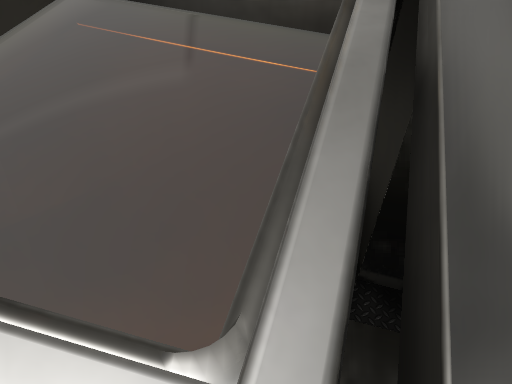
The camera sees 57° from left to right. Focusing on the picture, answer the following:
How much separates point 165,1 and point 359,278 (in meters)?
0.924

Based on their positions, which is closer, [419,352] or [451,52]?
[419,352]

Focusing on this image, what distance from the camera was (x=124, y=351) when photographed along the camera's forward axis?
104 mm

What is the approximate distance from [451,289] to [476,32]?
72 millimetres

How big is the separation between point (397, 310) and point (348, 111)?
117.4cm

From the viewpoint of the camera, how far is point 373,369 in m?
0.956

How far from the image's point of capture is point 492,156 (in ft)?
0.296

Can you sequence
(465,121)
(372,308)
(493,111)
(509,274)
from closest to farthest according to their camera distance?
(509,274) → (493,111) → (465,121) → (372,308)

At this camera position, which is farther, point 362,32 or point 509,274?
point 362,32

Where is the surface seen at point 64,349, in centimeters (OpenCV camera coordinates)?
(-3.8, 3.2, 9.5)

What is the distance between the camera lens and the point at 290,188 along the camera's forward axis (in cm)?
14.4

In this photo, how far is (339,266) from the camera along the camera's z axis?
0.113m

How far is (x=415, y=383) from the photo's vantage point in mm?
109

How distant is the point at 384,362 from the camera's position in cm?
96.8

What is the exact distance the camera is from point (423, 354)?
10.8cm

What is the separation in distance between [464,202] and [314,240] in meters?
0.036

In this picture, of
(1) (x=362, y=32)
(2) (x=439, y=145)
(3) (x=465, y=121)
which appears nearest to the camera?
(3) (x=465, y=121)

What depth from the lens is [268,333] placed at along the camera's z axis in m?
0.100

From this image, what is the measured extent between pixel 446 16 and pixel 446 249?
0.373ft

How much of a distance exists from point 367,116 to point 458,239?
2.73 inches

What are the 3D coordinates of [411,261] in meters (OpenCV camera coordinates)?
(0.048, 0.021, 0.146)

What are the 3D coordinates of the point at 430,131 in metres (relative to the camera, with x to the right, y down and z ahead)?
(0.060, -0.021, 0.164)
